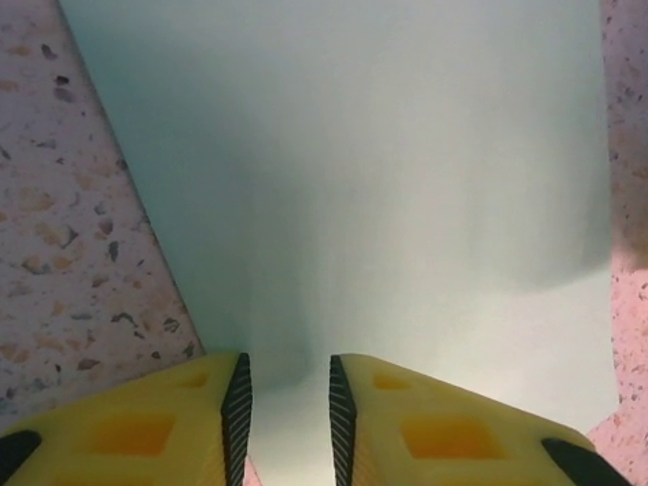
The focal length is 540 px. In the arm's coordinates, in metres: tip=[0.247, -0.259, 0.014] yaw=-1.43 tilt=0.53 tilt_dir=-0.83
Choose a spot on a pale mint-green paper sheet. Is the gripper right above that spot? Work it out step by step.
Pale mint-green paper sheet: at (342, 48)
Where the gripper would land: (279, 366)
Error right in the image ≈ 0.012 m
Error up in the image ≈ 0.057 m
Image right, in the arm's axes = (cos(yaw), sin(yaw)) = (cos(-1.43), sin(-1.43)) = (0.140, -0.990)
Image up, in the arm's axes = (-sin(yaw), cos(yaw)) = (0.990, 0.140)
Move = error right × image right + error up × image up = 0.012 × (0.140, -0.990) + 0.057 × (0.990, 0.140) = (0.058, -0.004) m
Target = tip + move = (0.247, -0.259) + (0.058, -0.004) = (0.305, -0.263) m
Distance to move = √(0.058² + (-0.004)²) = 0.058 m
Lined up (within 0.02 m)? 0.058 ≥ 0.02, so no
